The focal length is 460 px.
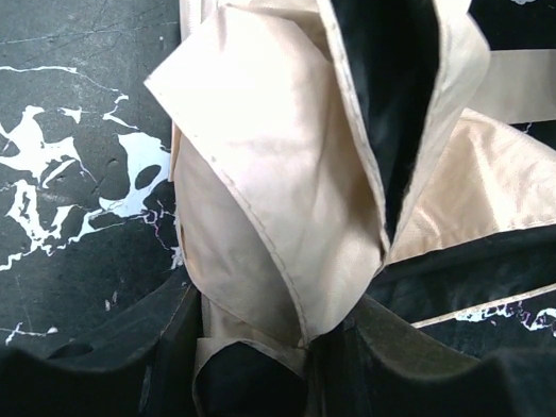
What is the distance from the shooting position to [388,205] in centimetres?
8.9

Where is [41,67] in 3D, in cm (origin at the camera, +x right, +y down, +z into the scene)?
(-7.1, -4.2, 13.5)

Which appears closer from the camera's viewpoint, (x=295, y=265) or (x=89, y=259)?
(x=295, y=265)

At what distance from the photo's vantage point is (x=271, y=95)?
0.079 metres

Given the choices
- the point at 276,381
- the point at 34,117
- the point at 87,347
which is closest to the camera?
the point at 87,347

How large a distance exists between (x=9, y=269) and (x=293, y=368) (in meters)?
0.093

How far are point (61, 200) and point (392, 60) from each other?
0.353 ft

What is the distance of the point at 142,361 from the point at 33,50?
4.35 inches

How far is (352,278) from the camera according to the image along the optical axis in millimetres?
94

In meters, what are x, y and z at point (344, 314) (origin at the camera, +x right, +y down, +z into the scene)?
(0.014, 0.022, 0.096)

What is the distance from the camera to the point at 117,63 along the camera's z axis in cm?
14.2

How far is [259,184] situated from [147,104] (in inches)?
3.29

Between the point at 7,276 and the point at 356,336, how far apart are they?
109 mm

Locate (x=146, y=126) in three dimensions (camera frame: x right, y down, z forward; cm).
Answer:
(-4.2, -2.6, 14.6)

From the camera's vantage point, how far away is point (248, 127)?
0.076 metres

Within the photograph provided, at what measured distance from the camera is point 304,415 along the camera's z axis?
106mm

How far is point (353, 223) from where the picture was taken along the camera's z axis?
0.089 metres

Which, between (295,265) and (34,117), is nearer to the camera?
(295,265)

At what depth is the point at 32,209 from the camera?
137 mm

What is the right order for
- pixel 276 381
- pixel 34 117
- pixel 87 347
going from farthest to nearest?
1. pixel 34 117
2. pixel 276 381
3. pixel 87 347

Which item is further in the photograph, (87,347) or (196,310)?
(196,310)

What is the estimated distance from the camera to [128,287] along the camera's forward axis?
0.484ft
